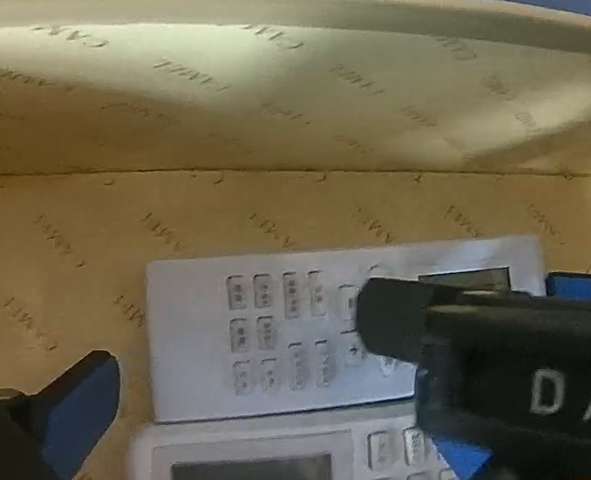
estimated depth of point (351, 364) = 165 millimetres.
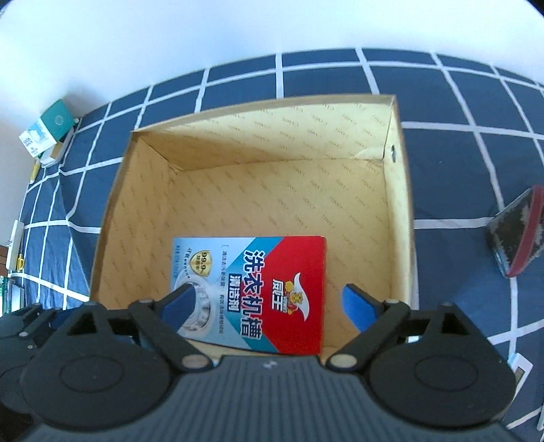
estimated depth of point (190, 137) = 293 millimetres.
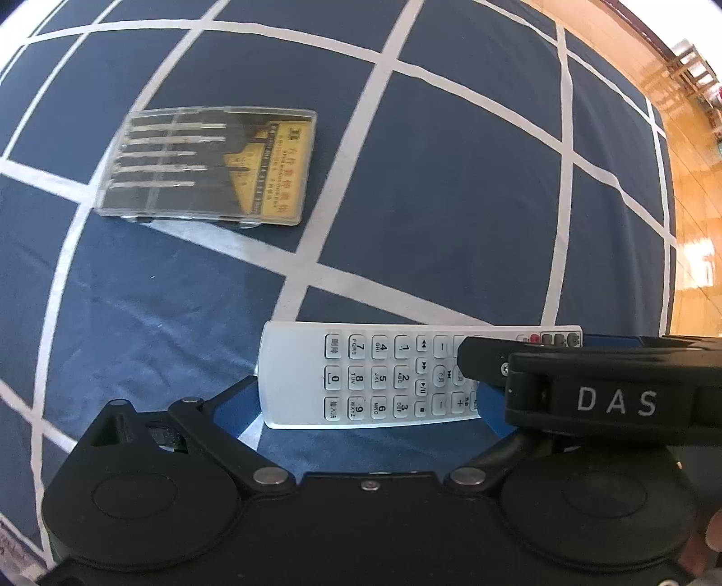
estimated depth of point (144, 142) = 148 millimetres.
